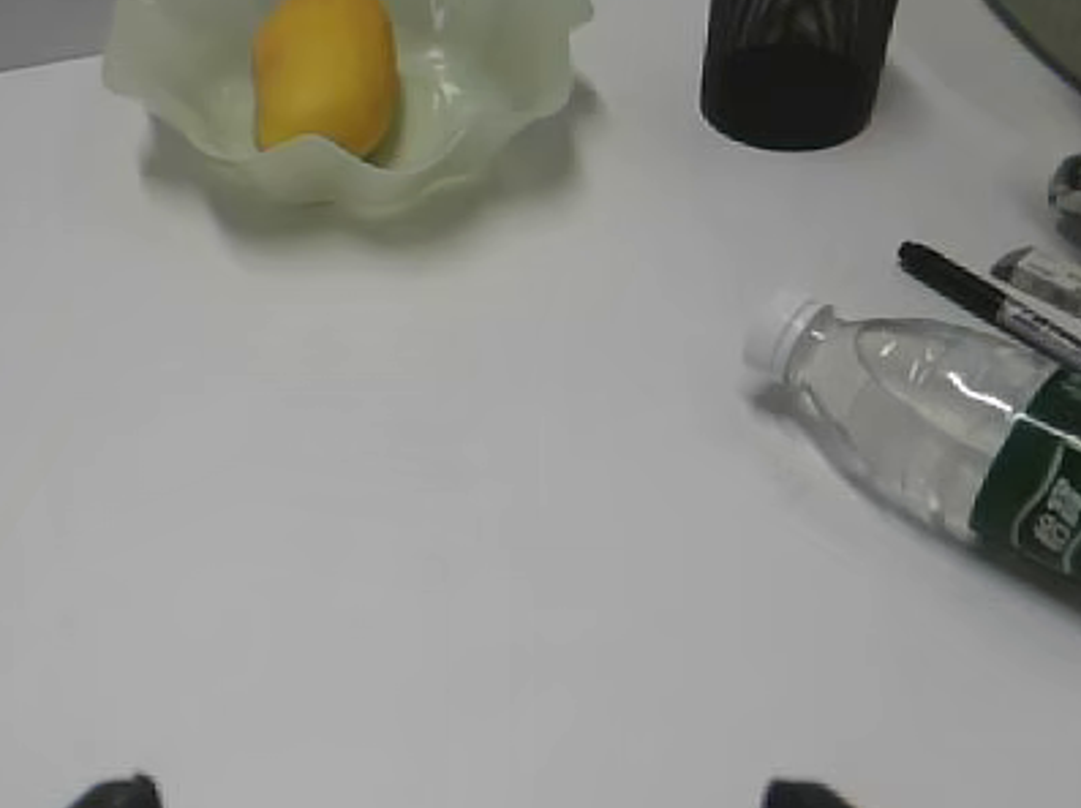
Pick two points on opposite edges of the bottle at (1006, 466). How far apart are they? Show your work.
True span ~ 6.2 cm
Endpoints: (967, 543), (1060, 365)
Apparent span = sqrt((1060 - 967)**2 + (543 - 365)**2) = 201 px
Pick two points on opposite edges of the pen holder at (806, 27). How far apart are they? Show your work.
True span ~ 7.4 cm
Endpoints: (711, 17), (887, 36)
Apparent span = sqrt((887 - 711)**2 + (36 - 17)**2) = 177 px
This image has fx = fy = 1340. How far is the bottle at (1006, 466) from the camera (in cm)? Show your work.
Depth = focal length * true span / apparent span = 1340 * 6.2 / 201 = 41.3 cm
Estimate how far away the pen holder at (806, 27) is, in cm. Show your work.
Depth = focal length * true span / apparent span = 1340 * 7.4 / 177 = 56.0 cm
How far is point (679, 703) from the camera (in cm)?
41.2
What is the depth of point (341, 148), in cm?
56.9
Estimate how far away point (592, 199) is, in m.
0.58
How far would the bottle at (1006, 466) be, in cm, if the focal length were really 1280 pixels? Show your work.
Depth = focal length * true span / apparent span = 1280 * 6.2 / 201 = 39.5 cm
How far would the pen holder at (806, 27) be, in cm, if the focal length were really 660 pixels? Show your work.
Depth = focal length * true span / apparent span = 660 * 7.4 / 177 = 27.6 cm
